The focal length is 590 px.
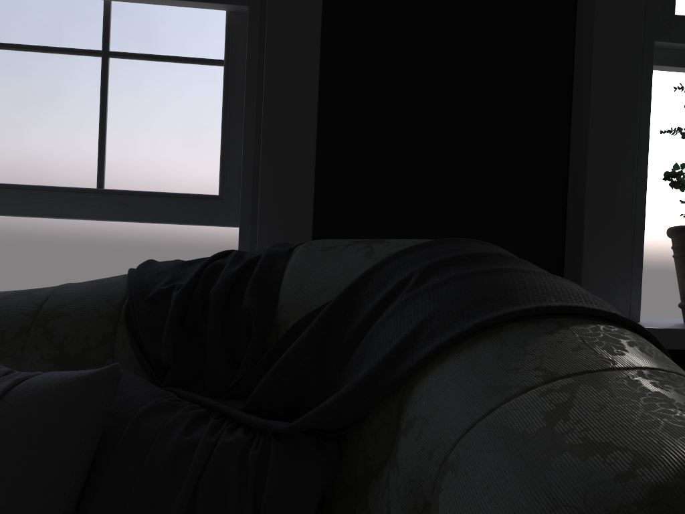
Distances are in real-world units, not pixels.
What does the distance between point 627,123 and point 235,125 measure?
1.34 m

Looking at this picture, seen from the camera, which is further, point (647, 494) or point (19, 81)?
point (19, 81)

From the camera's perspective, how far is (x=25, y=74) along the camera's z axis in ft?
6.40

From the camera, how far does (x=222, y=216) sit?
6.55 feet

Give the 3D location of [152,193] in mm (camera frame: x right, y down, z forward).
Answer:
(-631, -250, 1975)

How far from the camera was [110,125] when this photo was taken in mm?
1979

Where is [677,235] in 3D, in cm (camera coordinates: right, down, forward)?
(116, -11, 205)

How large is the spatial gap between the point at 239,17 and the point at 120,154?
61cm

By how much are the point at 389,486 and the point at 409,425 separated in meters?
0.08

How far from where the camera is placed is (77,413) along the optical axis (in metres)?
1.01

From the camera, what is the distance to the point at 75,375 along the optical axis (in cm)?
104

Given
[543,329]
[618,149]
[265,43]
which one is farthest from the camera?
[618,149]

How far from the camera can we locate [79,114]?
77.5 inches

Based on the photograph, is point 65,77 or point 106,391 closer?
point 106,391

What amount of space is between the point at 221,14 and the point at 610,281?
1616mm

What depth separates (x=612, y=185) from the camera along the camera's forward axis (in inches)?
80.5

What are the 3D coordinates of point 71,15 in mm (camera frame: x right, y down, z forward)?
(-895, -837, 1961)

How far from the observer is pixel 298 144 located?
1.93m

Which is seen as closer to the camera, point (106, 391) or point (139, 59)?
point (106, 391)

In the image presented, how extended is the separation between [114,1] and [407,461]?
1.83 metres

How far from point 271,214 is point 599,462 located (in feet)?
5.05

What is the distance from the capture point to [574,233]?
2105 millimetres

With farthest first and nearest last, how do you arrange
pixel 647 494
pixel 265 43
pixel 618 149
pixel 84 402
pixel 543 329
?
pixel 618 149
pixel 265 43
pixel 84 402
pixel 543 329
pixel 647 494
